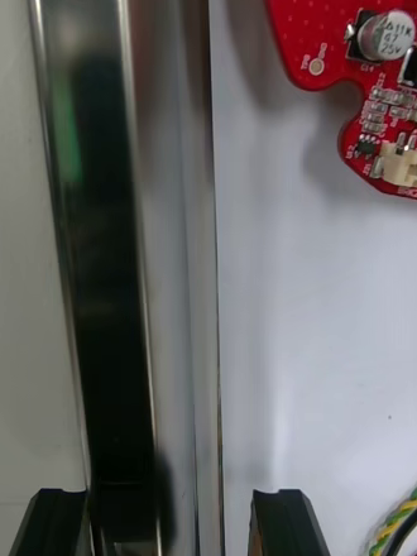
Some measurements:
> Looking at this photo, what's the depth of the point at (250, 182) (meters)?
0.091 m
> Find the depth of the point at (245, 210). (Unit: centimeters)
9.2 cm
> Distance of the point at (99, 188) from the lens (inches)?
2.4 in
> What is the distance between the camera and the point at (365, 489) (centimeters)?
11.6 cm
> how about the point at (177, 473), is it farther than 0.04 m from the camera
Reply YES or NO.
YES
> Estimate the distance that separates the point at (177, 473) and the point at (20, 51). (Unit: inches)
3.0 in
